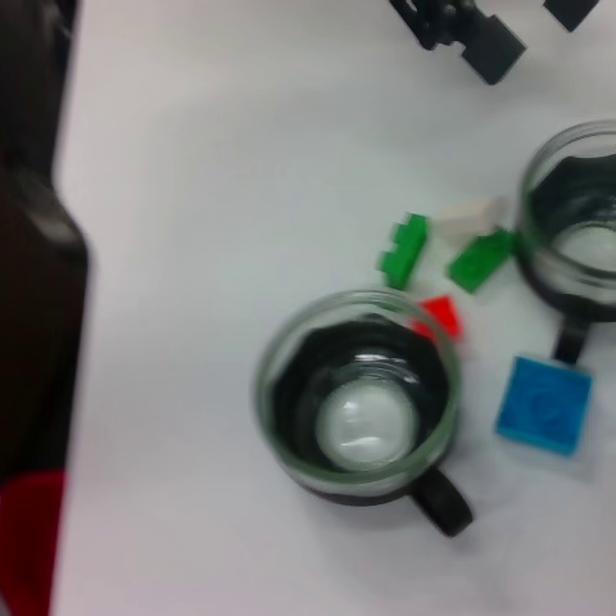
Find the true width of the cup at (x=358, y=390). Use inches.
About 2.8 inches
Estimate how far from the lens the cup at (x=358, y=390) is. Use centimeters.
About 33.1 centimeters
